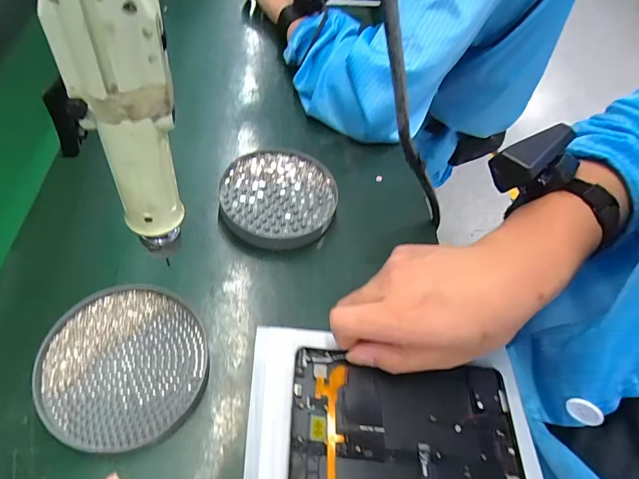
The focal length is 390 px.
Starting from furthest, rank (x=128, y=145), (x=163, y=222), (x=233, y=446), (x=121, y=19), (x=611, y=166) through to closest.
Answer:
(x=611, y=166) > (x=233, y=446) > (x=163, y=222) > (x=128, y=145) > (x=121, y=19)

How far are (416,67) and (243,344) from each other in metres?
0.32

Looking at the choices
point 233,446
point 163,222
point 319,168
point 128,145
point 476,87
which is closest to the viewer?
point 128,145

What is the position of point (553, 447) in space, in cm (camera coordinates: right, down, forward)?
(16.3, 14.6, 29.3)

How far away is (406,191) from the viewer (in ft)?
1.42

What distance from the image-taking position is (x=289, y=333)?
0.32 m

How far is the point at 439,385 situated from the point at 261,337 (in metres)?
0.14

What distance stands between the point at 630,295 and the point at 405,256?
12.6 centimetres

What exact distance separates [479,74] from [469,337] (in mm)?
473

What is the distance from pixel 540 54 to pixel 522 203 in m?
0.41

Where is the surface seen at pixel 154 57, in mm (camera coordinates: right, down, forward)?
(-68, -75, 156)

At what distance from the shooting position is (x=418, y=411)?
0.28 metres

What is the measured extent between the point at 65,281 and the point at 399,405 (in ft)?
1.12

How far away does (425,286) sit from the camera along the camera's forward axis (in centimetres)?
26.6

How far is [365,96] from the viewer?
0.43m

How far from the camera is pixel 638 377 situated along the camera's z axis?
262 millimetres

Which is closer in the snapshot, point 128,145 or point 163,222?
point 128,145

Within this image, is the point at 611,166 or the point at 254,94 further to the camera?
the point at 254,94

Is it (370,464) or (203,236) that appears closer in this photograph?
(370,464)

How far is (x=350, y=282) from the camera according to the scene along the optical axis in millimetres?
356

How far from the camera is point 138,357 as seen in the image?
275 mm

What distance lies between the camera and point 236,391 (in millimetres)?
280

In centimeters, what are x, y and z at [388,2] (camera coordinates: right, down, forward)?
(3.2, -11.4, 19.2)
